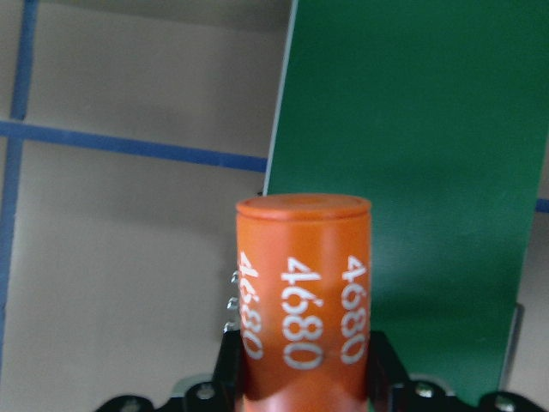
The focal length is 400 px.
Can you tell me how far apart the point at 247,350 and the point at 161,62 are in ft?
0.688

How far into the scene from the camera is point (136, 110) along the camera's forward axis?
0.886 feet

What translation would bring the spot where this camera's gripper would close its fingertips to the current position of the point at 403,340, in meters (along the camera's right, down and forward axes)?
(0.058, 0.017, 0.060)

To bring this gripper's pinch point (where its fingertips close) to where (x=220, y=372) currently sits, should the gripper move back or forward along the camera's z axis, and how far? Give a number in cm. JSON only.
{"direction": "back", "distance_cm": 3.7}

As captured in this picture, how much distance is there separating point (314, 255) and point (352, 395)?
52 mm

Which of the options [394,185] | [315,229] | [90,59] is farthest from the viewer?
[90,59]

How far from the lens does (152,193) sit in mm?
275

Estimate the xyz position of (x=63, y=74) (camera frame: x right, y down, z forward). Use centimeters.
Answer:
(-14.4, -8.8, 26.5)

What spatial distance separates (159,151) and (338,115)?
130mm

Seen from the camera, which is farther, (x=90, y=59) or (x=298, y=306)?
(x=90, y=59)

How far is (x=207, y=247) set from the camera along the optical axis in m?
0.281

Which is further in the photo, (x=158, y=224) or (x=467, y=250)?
(x=158, y=224)

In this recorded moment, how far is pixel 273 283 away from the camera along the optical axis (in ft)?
0.415

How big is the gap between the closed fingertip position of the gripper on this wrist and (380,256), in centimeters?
7.7

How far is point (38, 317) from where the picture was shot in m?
0.275

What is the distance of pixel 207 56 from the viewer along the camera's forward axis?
27.1 centimetres

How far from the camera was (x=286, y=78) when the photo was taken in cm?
20.5

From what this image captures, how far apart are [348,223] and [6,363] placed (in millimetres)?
280

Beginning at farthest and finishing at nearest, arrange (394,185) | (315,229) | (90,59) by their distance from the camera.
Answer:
(90,59), (394,185), (315,229)

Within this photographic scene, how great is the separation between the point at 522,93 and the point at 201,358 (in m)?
0.264

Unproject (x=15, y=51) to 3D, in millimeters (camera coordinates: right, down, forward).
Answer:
(-173, -102, 261)

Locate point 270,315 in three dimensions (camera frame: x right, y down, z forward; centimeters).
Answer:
(-0.2, 3.6, 12.8)

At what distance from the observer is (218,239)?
28.1 cm

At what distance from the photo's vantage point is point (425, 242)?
0.217m

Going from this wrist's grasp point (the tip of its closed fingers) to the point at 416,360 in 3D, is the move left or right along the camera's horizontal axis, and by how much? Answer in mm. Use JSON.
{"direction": "right", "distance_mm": 66}

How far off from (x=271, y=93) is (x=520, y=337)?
10.39 inches

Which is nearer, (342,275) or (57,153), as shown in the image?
(342,275)
